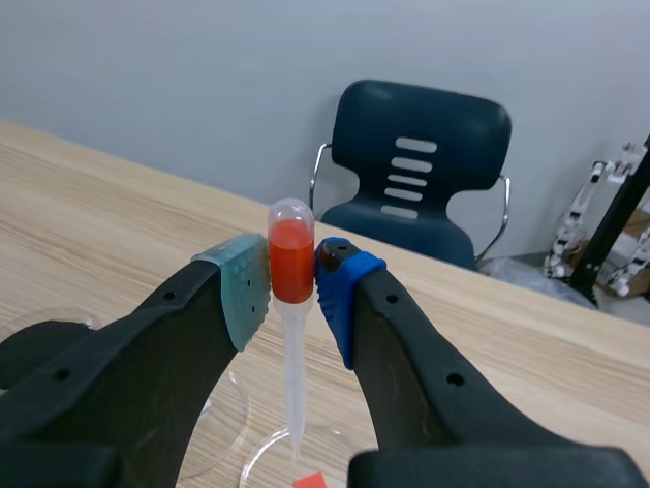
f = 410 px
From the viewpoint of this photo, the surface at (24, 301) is 38.1cm away.
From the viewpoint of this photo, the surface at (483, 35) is 105.4cm away.
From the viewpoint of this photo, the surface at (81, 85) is 92.7cm away.
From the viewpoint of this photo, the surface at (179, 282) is 9.0cm away.
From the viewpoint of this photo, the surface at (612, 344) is 42.8cm away.
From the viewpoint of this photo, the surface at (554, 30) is 108.3cm away.
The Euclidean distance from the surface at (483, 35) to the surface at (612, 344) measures 91.8cm.
